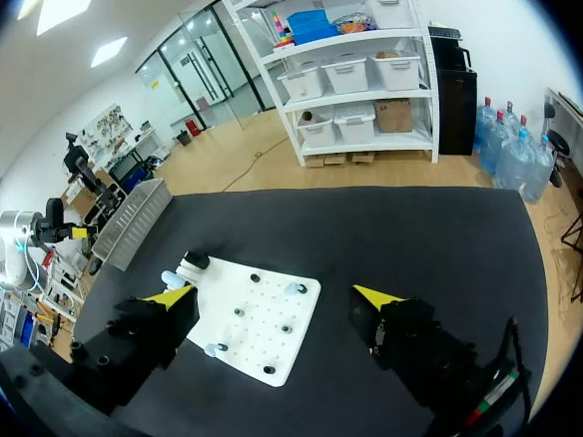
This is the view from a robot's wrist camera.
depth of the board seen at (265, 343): 24.5 centimeters
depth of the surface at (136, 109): 342.5 centimeters
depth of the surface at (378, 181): 142.4 centimeters
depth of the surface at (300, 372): 21.1 centimeters
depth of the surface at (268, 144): 241.4 centimeters
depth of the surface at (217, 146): 304.8 centimeters
